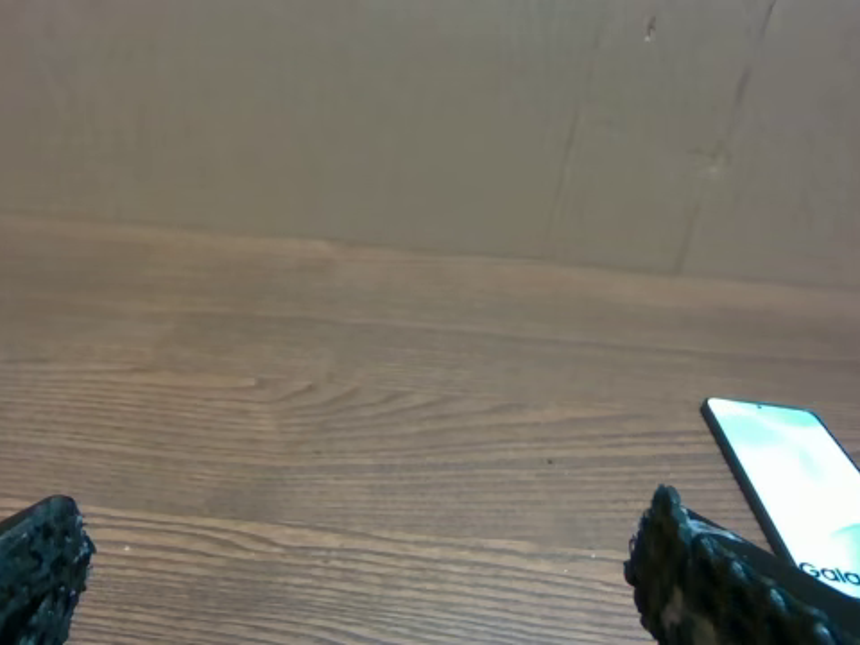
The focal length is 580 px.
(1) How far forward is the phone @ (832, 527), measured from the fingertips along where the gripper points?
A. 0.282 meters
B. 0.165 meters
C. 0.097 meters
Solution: B. 0.165 meters
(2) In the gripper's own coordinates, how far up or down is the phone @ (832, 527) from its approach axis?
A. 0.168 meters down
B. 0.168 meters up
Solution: A. 0.168 meters down
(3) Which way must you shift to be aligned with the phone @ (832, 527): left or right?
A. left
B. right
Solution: B. right
